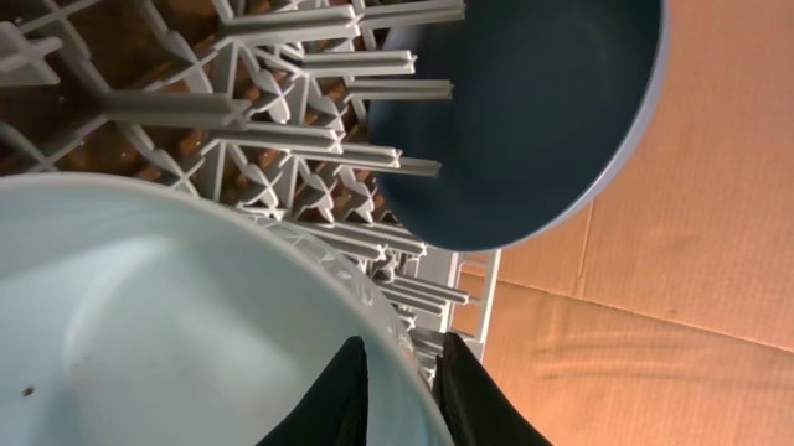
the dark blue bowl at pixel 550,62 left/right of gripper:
Right
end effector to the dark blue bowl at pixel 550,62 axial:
17.7 centimetres
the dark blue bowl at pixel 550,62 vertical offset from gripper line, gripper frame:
Up by 5.9 centimetres
